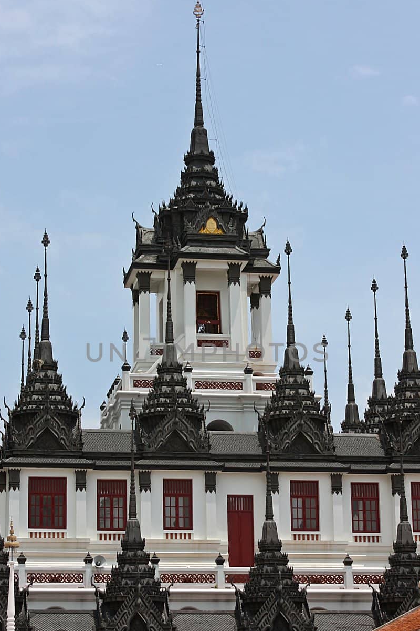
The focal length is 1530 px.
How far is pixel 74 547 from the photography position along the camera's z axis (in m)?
61.6

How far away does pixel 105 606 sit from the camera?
182 ft

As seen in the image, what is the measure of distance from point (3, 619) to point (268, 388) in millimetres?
22489

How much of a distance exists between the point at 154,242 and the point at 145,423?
1561 centimetres

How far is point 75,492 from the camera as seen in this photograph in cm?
6268

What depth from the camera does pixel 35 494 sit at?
62547mm

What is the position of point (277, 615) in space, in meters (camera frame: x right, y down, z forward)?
(2.51, 11.04, 55.99)

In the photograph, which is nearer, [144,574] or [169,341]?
[144,574]

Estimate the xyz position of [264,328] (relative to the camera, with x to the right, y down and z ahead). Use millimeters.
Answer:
(2800, 684, 77889)

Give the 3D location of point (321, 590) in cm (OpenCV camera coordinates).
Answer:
(442, 1088, 6019)

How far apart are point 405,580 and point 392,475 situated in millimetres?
7720

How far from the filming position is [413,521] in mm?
64787

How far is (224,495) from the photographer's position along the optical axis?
210 ft

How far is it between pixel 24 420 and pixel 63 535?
5612 mm

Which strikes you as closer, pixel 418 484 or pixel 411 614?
pixel 411 614

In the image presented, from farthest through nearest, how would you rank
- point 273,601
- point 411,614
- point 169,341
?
point 169,341 > point 273,601 > point 411,614

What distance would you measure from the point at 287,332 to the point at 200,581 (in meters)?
15.9

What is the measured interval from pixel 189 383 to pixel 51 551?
43.0ft

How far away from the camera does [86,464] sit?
6261 cm

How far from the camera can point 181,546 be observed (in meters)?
62.4

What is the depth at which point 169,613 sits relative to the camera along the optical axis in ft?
181

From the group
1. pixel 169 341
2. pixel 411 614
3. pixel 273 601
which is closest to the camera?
pixel 411 614

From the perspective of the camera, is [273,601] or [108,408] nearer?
[273,601]
